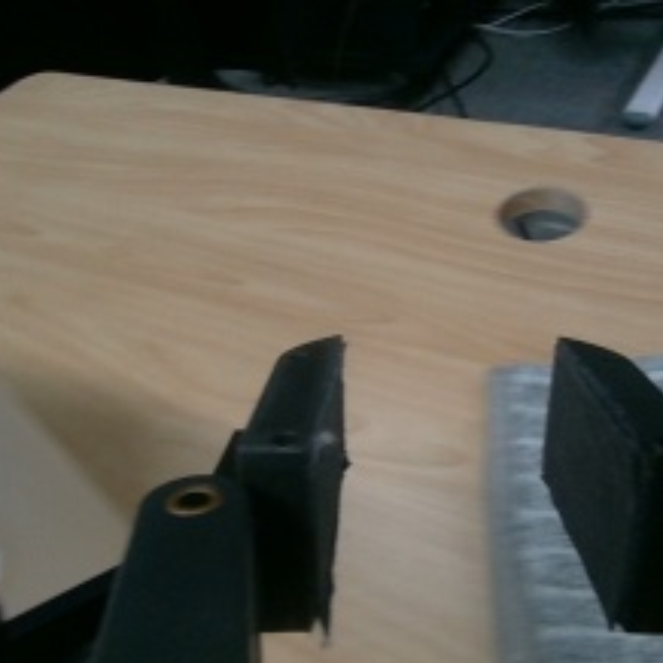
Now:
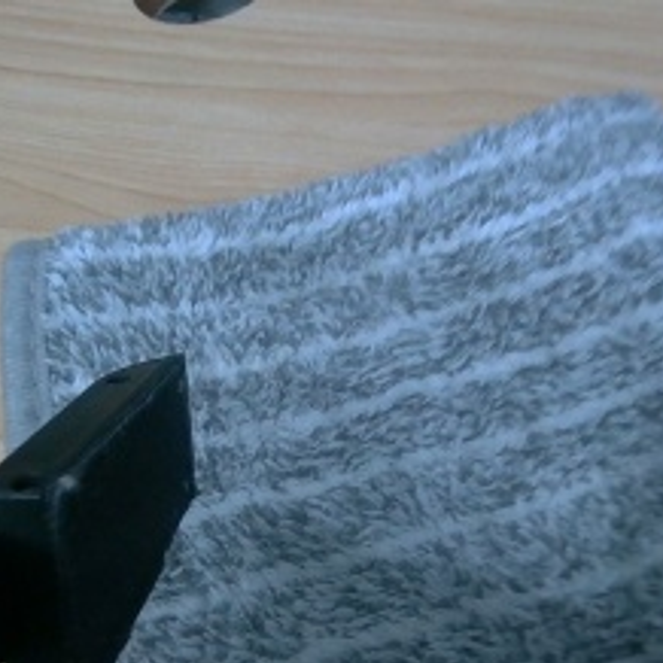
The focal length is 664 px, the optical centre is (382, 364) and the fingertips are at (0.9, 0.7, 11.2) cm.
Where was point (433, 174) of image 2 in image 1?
out of view
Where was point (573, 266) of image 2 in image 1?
out of view
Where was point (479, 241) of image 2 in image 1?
out of view
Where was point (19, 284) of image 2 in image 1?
[499, 387]
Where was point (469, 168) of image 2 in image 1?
out of view
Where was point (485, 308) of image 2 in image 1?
out of view
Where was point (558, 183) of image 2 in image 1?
out of view
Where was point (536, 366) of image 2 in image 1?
out of view
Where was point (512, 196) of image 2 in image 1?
out of view
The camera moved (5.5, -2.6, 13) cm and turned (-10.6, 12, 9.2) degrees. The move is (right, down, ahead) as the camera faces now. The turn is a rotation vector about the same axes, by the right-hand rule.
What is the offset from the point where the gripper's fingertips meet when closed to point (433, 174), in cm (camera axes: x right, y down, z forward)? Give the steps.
Match in image 1: out of view, so can't triangulate
Depth ≈ 13.2 cm
Right of the camera = (x - centre x) · depth / focal length = (433 - 382) · 13.2 / 664 = 1.0 cm
Down from the camera = (y - centre y) · depth / focal length = (174 - 364) · 13.2 / 664 = -3.8 cm
Offset = (right, down, depth) - fingertips = (1.0, -3.8, 13.2) - (0.9, 0.7, 11.2) = (0.1, -4.5, 2.0) cm
Would the fingertips close on that exact spot? no
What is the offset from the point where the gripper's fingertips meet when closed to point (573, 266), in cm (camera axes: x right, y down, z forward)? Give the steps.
Match in image 1: out of view, so can't triangulate
Depth ≈ 12.2 cm
Right of the camera = (x - centre x) · depth / focal length = (573 - 382) · 12.2 / 664 = 3.5 cm
Down from the camera = (y - centre y) · depth / focal length = (266 - 364) · 12.2 / 664 = -1.8 cm
Offset = (right, down, depth) - fingertips = (3.5, -1.8, 12.2) - (0.9, 0.7, 11.2) = (2.6, -2.5, 1.0) cm
Would the fingertips close on that exact spot? no
